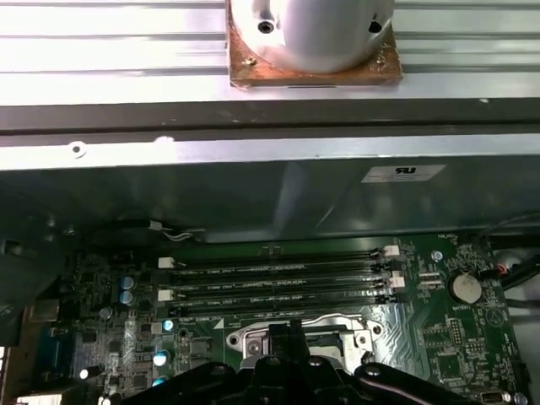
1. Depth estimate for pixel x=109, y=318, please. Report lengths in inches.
8.4 in
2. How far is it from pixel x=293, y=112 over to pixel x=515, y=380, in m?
0.241 m
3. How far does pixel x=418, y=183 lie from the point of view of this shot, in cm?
14.8 cm
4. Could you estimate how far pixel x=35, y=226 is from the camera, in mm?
153 mm
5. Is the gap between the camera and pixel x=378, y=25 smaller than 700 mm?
yes
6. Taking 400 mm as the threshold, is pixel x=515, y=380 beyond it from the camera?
no
